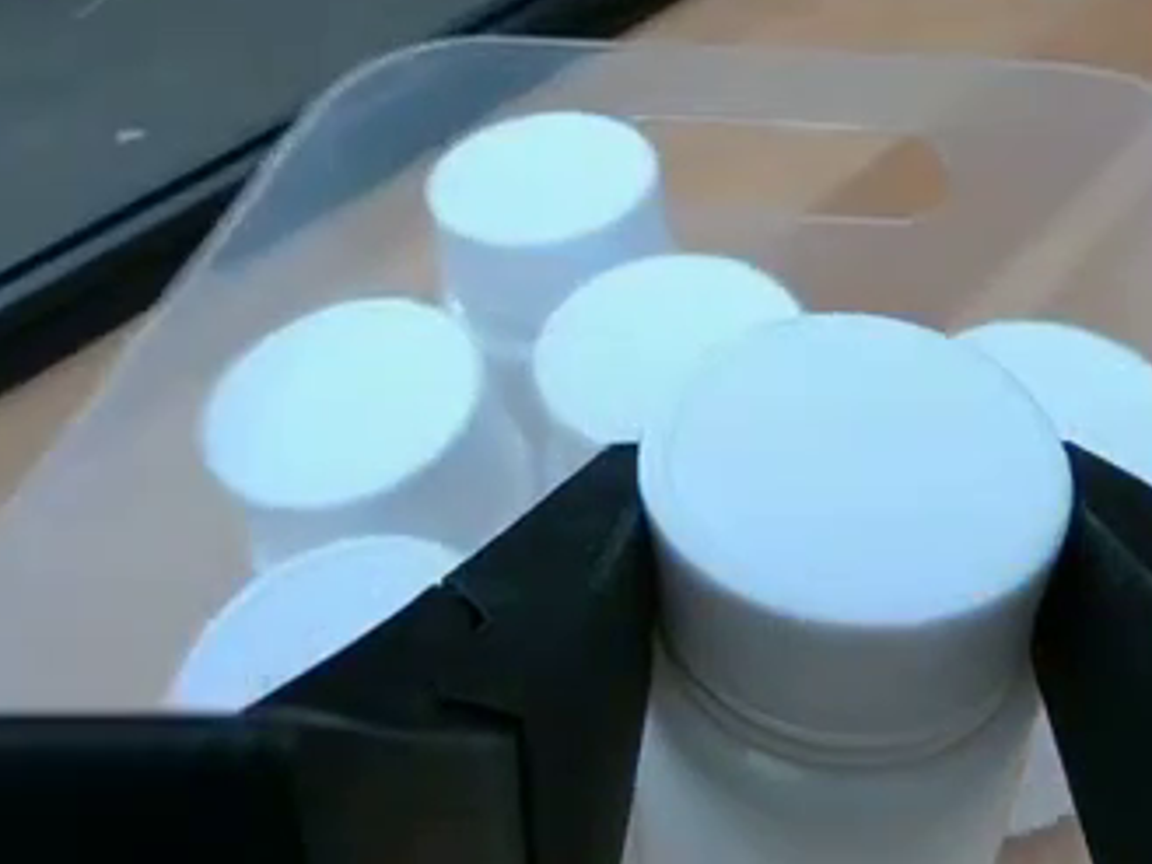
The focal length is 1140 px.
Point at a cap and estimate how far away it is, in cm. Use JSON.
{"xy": [842, 694], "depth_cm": 8.7}
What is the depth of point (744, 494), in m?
0.092
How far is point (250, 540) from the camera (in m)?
0.136
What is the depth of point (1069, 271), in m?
0.259
